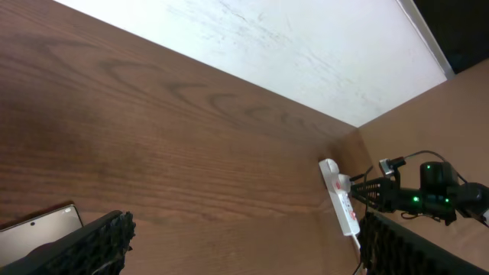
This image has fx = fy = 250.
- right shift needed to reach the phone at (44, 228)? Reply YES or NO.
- NO
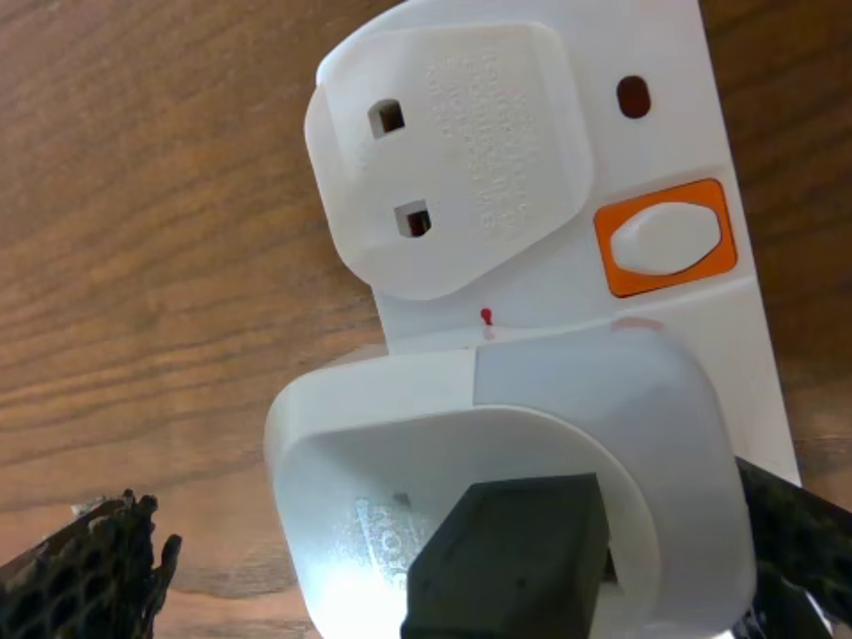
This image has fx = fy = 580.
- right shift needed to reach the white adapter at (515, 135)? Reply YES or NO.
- YES
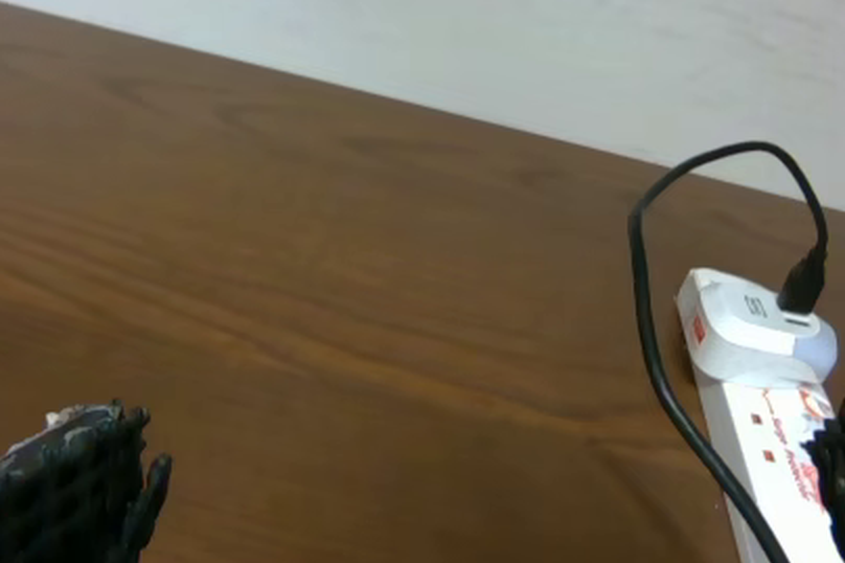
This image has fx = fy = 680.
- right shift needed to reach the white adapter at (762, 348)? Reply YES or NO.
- YES
